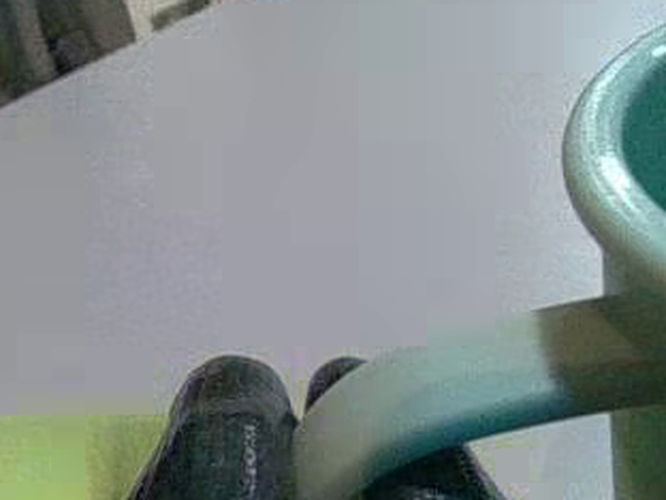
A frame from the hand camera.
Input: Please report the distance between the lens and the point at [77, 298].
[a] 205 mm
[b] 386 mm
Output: b
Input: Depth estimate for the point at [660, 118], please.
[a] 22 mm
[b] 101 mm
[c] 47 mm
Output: b
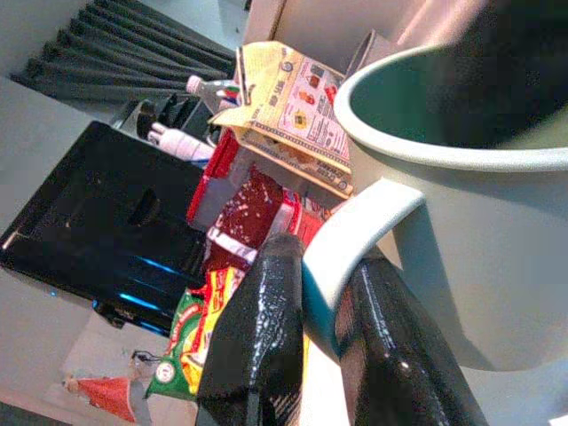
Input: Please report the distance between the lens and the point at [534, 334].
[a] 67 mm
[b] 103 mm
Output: b
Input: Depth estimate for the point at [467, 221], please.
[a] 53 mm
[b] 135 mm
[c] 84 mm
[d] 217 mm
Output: c
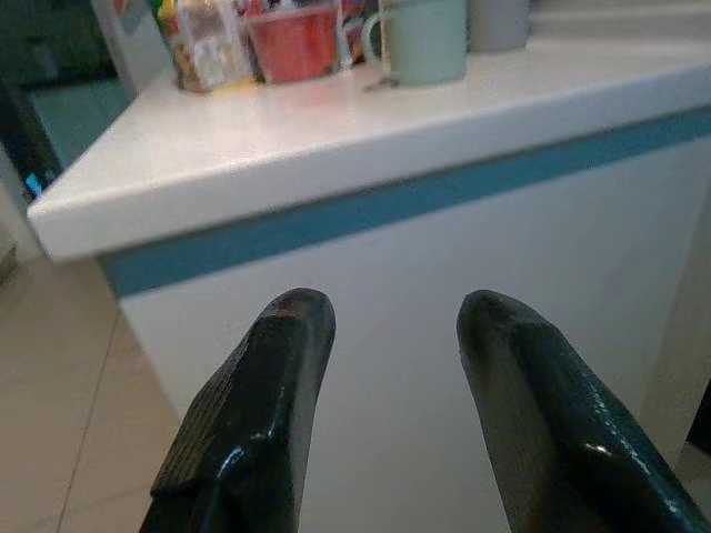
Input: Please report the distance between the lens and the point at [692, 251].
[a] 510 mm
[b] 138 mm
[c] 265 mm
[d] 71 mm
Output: a
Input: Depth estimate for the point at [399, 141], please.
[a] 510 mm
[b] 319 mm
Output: b
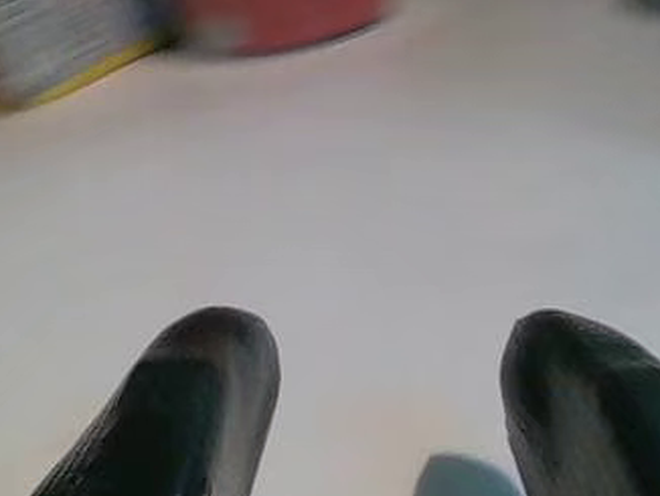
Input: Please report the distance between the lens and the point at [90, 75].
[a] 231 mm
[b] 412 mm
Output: b
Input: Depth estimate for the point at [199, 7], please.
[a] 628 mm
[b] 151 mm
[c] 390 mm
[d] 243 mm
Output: c
